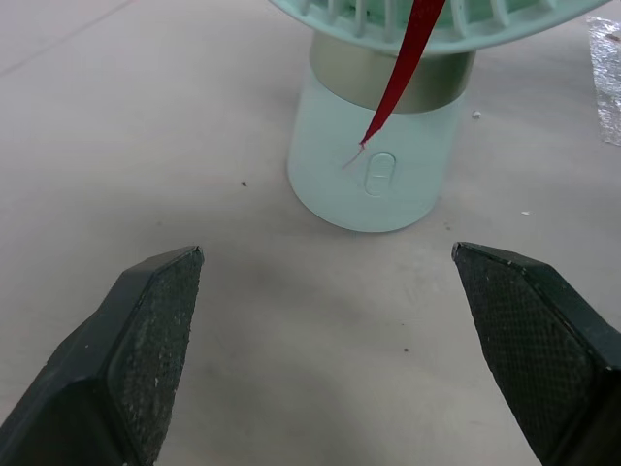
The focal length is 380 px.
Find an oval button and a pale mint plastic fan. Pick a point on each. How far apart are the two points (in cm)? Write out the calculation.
Oval button: at (380, 170), depth ≈ 15.6 cm
Pale mint plastic fan: at (384, 191), depth ≈ 16.4 cm
Difference across the image ≈ 0.8 cm
Depth difference = 16.4 − 15.6 = 0.8 cm
Total distance = √(difference across the image² + depth difference²) = √(0.8² + 0.8²) = 1.1 cm
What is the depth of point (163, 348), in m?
0.072
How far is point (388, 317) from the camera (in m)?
0.151
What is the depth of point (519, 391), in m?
0.073
